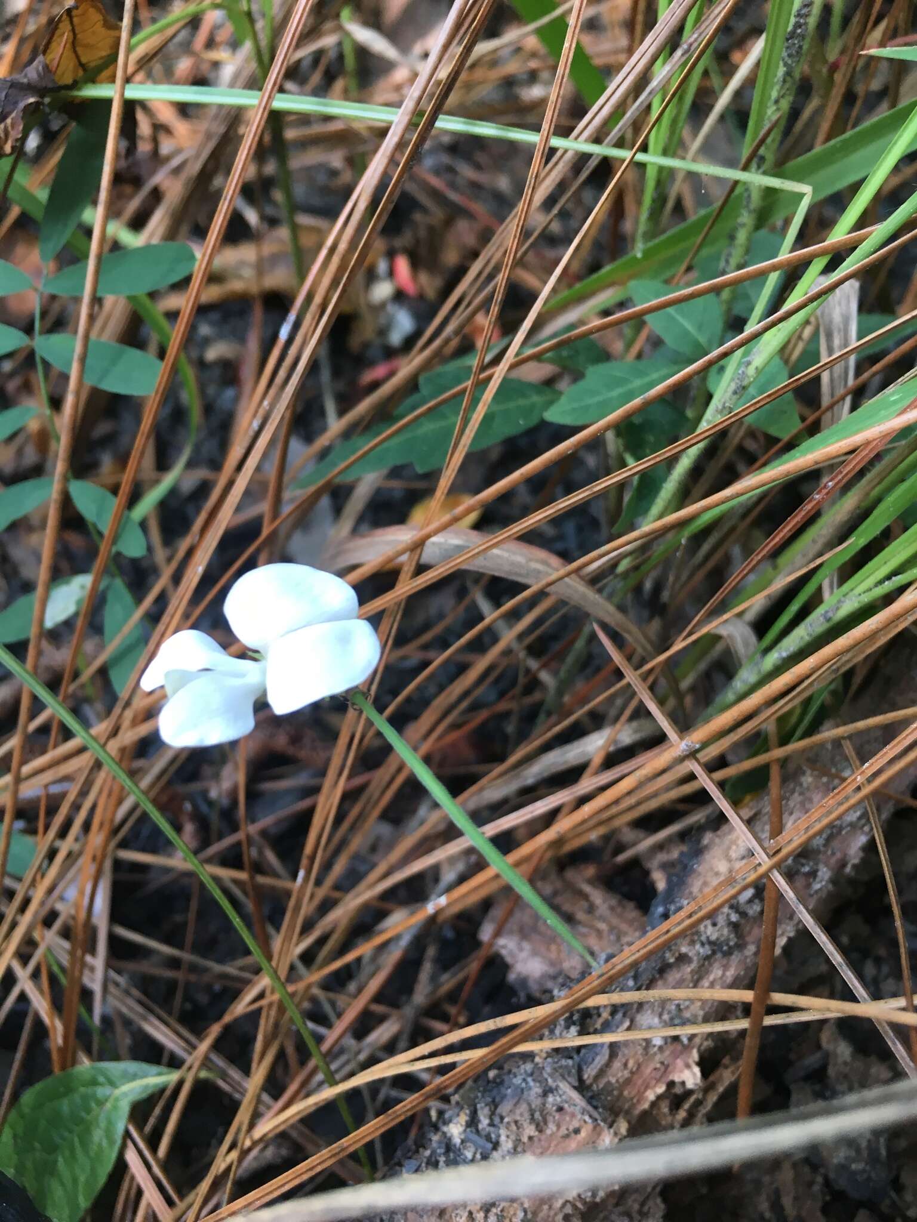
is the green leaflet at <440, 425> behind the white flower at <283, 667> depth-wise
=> Yes.
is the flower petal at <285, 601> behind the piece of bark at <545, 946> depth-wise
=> No.
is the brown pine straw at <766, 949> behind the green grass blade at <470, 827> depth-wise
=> Yes.
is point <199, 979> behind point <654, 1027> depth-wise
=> Yes.
